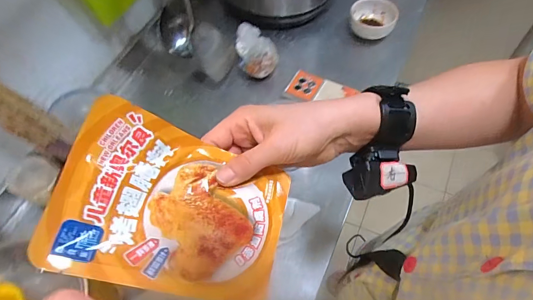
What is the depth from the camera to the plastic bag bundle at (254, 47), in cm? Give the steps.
Edge pixels: (254, 26), (255, 79)
Physical size parallel to the image plane ≈ 10.2 cm
Size in the image = √((255 − 254)² + (79 − 26)²) = 53 px
Focal length ≈ 330 px
Distance from the camera = focal length × physical size / size in the image = 330 × 10.2 / 53 = 63.5 cm
